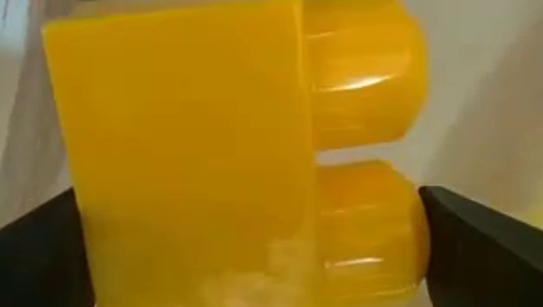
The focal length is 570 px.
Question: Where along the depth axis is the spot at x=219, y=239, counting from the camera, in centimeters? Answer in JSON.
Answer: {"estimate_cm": 9.3}

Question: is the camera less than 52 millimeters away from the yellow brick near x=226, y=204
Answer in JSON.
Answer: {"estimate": false}

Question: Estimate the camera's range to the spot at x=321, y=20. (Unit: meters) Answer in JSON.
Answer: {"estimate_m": 0.091}

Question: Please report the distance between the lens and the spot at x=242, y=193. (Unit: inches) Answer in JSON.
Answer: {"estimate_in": 3.6}

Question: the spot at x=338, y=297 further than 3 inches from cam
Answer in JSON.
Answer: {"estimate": true}

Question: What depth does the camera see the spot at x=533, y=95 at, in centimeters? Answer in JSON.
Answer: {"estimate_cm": 18.0}

